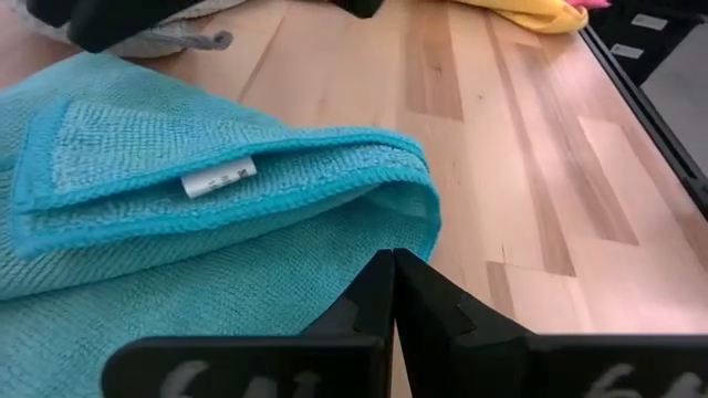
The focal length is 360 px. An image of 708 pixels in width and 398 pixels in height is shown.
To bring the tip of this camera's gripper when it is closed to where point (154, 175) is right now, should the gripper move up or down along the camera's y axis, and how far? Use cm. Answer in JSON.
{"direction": "up", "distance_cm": 2.7}

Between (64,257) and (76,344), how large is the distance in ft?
0.088

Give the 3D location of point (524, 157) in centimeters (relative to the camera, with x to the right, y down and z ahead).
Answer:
(9.9, -2.6, 21.0)

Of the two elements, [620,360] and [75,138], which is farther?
[75,138]

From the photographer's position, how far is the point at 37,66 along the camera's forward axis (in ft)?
0.606

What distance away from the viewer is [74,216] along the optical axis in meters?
0.099

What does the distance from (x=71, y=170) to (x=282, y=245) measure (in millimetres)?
69

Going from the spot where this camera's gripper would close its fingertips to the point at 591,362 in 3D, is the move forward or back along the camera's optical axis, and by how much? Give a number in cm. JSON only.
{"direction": "back", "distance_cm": 7.5}

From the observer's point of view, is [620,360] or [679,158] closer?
[620,360]

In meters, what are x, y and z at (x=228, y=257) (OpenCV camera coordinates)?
(-0.047, 0.020, 0.130)

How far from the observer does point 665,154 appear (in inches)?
9.33

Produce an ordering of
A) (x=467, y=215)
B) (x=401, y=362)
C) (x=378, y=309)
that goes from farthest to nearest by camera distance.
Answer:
1. (x=467, y=215)
2. (x=401, y=362)
3. (x=378, y=309)

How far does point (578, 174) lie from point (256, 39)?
22.1 cm

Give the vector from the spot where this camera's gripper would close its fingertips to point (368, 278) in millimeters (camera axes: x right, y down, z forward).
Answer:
(-7, -1, -26)

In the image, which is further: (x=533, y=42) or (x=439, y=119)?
(x=533, y=42)

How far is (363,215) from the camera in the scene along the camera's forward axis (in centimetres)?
14.6

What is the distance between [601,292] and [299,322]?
0.133 meters

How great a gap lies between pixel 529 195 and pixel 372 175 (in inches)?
4.53

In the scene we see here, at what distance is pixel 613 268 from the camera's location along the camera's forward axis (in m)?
0.168

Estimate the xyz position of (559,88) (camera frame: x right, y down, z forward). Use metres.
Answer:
(0.156, -0.088, 0.274)

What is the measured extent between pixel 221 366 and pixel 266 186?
0.260 ft

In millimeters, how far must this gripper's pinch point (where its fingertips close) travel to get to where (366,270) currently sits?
22

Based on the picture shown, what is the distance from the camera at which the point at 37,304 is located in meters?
0.110

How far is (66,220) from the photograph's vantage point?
0.097 m

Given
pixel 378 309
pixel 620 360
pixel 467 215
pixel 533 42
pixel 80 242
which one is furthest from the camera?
pixel 533 42

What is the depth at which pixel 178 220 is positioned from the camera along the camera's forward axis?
103mm

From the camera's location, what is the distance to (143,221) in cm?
10.0
